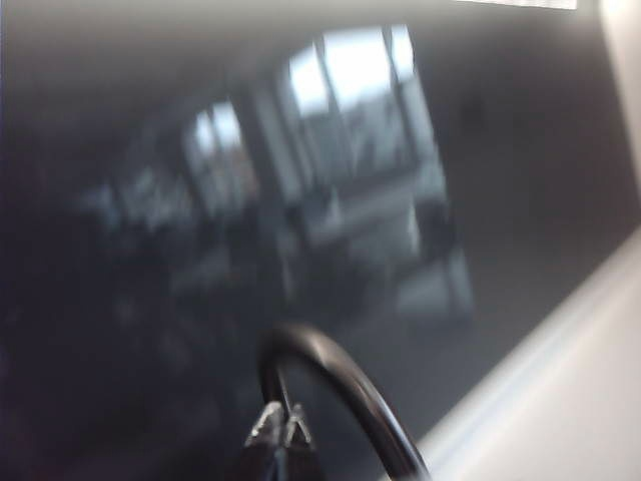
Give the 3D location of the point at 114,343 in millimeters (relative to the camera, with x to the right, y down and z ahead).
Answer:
(-200, 95, 426)

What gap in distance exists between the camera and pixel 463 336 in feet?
2.475

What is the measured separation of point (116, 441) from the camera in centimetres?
42.7

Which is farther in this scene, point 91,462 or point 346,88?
point 346,88

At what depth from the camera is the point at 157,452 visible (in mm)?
450

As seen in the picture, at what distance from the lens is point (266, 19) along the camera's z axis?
547 mm

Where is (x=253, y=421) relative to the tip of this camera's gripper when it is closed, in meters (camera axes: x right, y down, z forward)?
(-0.075, 0.163, 0.415)

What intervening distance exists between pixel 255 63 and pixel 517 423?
0.661 metres

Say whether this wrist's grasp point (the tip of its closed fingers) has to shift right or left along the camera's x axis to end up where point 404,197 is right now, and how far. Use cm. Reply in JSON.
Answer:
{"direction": "right", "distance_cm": 12.2}

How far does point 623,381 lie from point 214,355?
670 mm

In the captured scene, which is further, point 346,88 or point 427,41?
point 427,41

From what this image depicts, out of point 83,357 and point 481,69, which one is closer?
point 83,357

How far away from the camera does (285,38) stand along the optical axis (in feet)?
1.843

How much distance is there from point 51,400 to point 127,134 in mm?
249

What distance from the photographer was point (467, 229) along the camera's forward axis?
2.544 ft

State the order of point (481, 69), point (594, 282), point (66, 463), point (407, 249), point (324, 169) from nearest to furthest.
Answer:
point (66, 463)
point (324, 169)
point (407, 249)
point (481, 69)
point (594, 282)

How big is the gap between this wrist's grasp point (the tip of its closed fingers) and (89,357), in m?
0.386

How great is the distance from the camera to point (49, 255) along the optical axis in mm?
397

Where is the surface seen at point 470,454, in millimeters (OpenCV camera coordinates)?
(215, 324, 697)

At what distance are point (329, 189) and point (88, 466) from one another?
39.0cm

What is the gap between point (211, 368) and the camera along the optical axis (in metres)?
0.483

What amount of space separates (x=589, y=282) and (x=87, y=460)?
1.018 m

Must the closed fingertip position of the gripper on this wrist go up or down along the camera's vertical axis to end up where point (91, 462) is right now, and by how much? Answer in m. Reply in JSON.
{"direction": "down", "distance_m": 0.162}

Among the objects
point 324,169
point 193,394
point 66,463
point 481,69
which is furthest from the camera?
point 481,69

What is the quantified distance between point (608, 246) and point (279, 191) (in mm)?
928

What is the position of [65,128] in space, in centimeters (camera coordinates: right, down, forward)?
(-23.6, -10.1, 41.0)

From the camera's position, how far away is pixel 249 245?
1.692 ft
